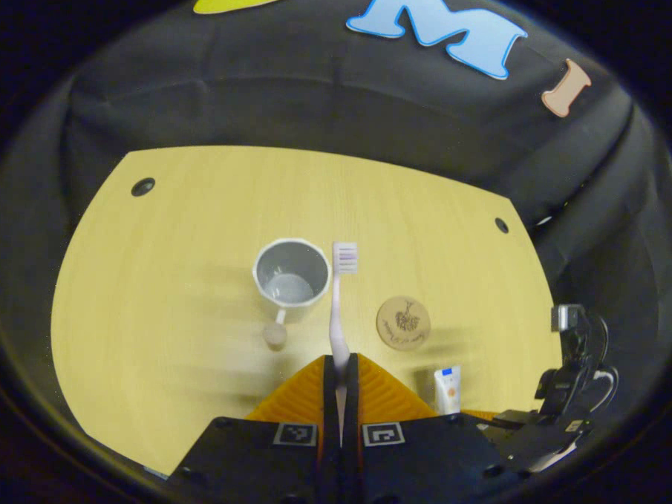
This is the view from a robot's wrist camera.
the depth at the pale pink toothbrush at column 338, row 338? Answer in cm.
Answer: 14.2 cm
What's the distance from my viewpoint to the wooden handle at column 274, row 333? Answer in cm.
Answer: 29.5 cm
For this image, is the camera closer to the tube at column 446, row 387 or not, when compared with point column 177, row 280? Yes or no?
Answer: yes
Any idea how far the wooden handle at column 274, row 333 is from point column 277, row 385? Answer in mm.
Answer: 83 mm
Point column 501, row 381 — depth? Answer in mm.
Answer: 320 mm
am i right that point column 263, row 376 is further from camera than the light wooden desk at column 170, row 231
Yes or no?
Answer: no
